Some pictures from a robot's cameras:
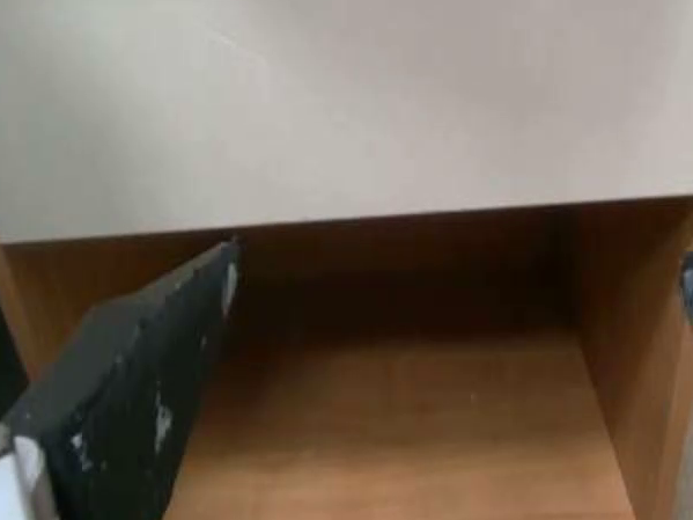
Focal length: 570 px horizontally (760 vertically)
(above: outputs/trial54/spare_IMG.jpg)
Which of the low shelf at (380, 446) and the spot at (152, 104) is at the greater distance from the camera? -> The low shelf at (380, 446).
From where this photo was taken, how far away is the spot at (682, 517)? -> Around 454 millimeters.
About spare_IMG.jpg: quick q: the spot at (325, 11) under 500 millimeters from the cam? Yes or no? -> Yes.
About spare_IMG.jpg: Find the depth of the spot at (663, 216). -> Around 308 millimeters.
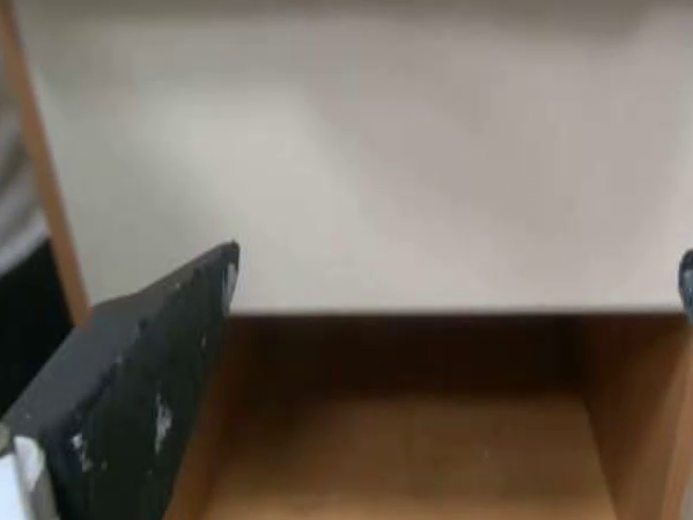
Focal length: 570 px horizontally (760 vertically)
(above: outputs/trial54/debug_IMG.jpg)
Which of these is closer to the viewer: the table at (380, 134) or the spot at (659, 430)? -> The table at (380, 134).
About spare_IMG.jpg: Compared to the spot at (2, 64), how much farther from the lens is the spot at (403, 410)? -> Around 222 millimeters.
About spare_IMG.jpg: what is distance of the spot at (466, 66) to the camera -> Around 247 millimeters.
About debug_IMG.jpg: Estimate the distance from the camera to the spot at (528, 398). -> Around 581 millimeters.
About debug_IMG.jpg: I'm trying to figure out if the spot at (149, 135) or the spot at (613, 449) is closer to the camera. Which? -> The spot at (149, 135).
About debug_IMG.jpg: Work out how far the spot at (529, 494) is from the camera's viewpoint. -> Around 495 millimeters.
